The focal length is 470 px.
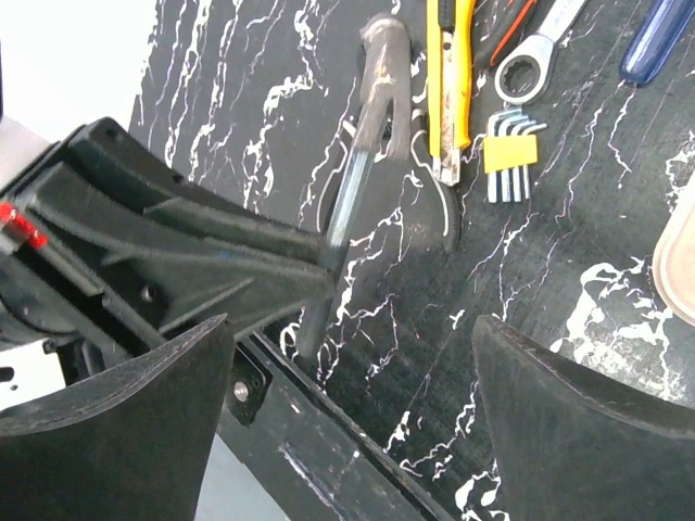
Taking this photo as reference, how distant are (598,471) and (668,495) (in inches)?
0.58

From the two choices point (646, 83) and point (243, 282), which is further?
point (646, 83)

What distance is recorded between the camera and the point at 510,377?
0.110 meters

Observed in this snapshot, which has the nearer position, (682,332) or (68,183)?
(68,183)

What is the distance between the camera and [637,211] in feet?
0.856

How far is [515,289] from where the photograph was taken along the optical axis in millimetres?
307

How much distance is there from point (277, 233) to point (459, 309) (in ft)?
0.559

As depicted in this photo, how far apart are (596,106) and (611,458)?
0.856 feet

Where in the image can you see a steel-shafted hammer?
[369, 141]

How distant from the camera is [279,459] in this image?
0.459 meters

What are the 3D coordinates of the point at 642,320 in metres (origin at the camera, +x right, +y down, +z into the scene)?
(0.168, 0.034, 0.261)

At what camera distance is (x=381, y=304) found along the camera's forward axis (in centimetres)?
37.4

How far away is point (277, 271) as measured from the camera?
200mm

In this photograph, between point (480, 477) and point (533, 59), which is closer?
point (533, 59)

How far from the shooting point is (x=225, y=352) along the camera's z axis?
5.47 inches

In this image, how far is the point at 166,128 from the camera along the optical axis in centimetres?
55.8

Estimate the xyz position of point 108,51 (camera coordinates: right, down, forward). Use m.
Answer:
(-0.293, -0.256, 0.581)

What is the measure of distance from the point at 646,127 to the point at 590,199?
48mm
